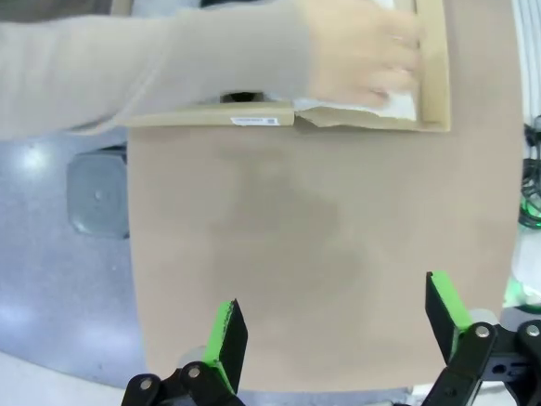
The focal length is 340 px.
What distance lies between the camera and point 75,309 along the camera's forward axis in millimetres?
1523

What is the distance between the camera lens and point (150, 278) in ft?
1.557

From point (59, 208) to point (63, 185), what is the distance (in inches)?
4.71

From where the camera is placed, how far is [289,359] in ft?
1.583

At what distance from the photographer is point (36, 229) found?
1.469 m

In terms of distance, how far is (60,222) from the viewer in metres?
1.453

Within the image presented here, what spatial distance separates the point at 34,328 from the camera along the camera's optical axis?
156.7 centimetres

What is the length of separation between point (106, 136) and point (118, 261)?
0.578 metres

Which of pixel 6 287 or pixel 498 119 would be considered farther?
pixel 6 287

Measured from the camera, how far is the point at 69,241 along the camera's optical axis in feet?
4.800

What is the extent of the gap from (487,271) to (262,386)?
409mm

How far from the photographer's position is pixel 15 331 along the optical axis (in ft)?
5.193

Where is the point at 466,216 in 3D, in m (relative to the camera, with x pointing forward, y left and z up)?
(0.443, -0.290, -0.018)

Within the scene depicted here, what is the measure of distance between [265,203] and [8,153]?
1.730m

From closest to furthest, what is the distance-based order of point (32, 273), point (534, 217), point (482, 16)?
point (482, 16) → point (534, 217) → point (32, 273)

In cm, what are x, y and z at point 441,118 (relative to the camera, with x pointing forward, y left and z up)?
(39.5, -22.3, 11.2)

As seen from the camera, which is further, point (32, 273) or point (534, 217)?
point (32, 273)

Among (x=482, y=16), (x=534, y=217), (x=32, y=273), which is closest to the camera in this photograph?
(x=482, y=16)

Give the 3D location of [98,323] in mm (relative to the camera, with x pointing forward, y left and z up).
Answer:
(1524, 898, -622)

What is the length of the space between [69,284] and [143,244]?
1393mm

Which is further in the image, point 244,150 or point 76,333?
point 76,333

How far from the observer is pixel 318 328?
1.556 ft

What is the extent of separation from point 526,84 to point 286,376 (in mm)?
736
